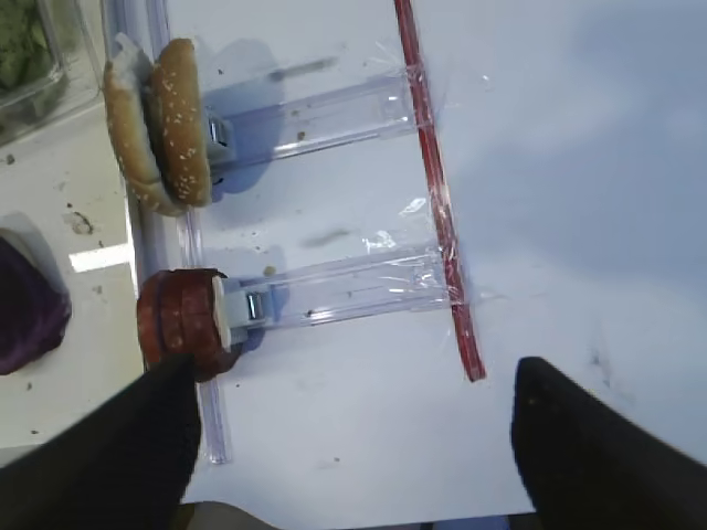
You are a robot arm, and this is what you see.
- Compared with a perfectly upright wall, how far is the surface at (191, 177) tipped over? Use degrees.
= 38
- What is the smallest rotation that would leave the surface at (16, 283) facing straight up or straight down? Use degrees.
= 56
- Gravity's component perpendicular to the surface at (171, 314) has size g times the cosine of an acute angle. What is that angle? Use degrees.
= 13
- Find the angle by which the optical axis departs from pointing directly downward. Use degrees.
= 11
